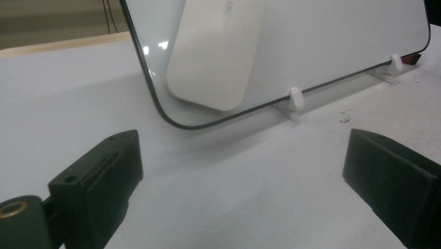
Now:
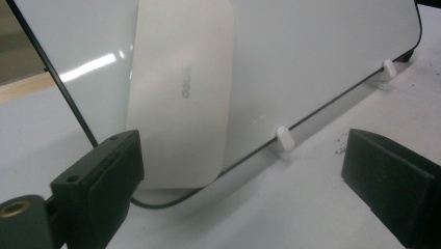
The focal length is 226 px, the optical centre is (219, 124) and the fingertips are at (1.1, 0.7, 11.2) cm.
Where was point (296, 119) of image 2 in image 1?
[309, 85]
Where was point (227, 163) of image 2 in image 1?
[244, 104]
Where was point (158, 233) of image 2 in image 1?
[176, 157]
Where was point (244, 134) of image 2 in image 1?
[263, 85]
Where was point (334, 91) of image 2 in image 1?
[344, 70]
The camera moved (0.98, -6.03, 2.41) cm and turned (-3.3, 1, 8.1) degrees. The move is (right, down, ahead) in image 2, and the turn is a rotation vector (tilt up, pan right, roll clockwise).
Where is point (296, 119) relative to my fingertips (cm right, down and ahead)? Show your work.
In image 1: (309, 85)
Lens distortion: small
Without the rotation = (309, 85) rotated by (3.3, -1, -8.1) degrees = (298, 60)
Disparity in y = 60 - 119 = -59 px
Pixels from centre = 60 - 124 = -64 px
Depth = (focal length * move down - pixels from centre * move ahead) / disparity = (226 * (-6.03) - (-64) * 2.41) / (-59) = (-1362.78 - (-154.24)) / (-59) = -1208.54 / (-59) = 20.5 cm
Right of the camera = (x - centre x) * depth / focal length = (296 - 219) * 20.5 / 226 = 7.0 cm
Down from the camera = (y - centre y) * depth / focal length = (119 - 124) * 20.5 / 226 = -0.5 cm
From the fingertips = (right, down, depth) - fingertips = (7.0, -0.5, 20.5) - (1.1, 0.7, 11.2) = (5.9, -1.2, 9.3) cm
Between the fingers? no
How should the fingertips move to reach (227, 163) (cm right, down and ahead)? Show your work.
In image 1: (244, 104)
Lens distortion: small
Without the rotation = (244, 104) rotated by (3.3, -1, -8.1) degrees = (236, 88)
Disparity in y = 88 - 163 = -75 px
Pixels from centre = 88 - 124 = -36 px
Depth = (focal length * move down - pixels from centre * move ahead) / disparity = (226 * (-6.03) - (-36) * 2.41) / (-75) = (-1362.78 - (-86.76)) / (-75) = -1276.02 / (-75) = 17.0 cm
Right of the camera = (x - centre x) * depth / focal length = (227 - 219) * 17.0 / 226 = 0.6 cm
Down from the camera = (y - centre y) * depth / focal length = (163 - 124) * 17.0 / 226 = 2.9 cm
From the fingertips = (right, down, depth) - fingertips = (0.6, 2.9, 17.0) - (1.1, 0.7, 11.2) = (-0.5, 2.2, 5.8) cm
Between the fingers? no
